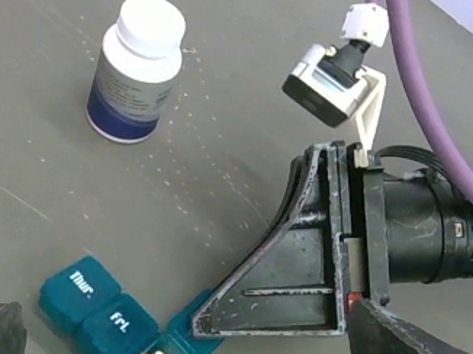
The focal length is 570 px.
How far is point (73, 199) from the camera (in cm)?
35.7
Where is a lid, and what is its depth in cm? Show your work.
Position in the image: (151, 23)
Endpoints: (118, 26), (184, 26)
Span in the image = 184 - 118 = 66 px
Real span ≈ 3.9 cm
Depth = focal length · real span / span in the image = 570 · 3.9 / 66 = 33.7 cm
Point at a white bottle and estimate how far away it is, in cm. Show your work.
Position in the image: (141, 57)
Endpoints: (98, 59), (174, 78)
Span in the image = √((174 - 98)² + (78 - 59)²) = 78 px
Real span ≈ 4.8 cm
Depth = focal length · real span / span in the image = 570 · 4.8 / 78 = 35.1 cm
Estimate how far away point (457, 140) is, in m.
0.517
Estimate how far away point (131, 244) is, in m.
0.354
